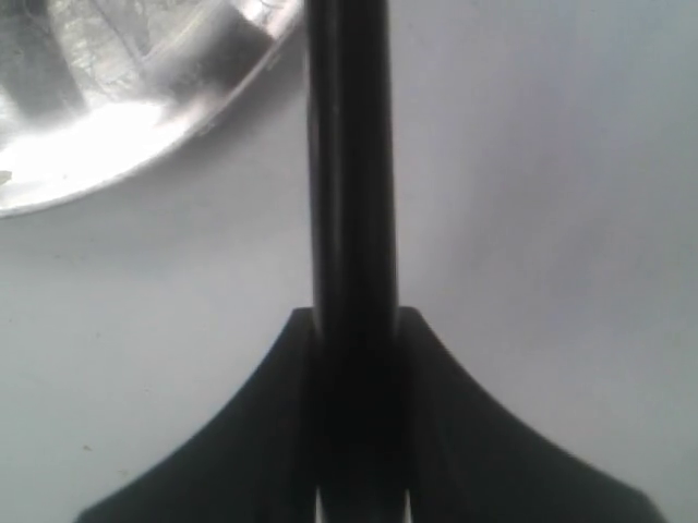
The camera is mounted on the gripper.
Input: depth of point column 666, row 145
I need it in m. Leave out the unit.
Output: 0.173
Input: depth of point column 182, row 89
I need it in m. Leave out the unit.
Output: 0.170
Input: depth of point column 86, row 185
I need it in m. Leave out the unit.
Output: 0.176
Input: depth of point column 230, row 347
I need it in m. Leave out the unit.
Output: 0.191
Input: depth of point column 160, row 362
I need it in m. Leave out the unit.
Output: 0.192
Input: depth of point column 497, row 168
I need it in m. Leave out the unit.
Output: 0.176
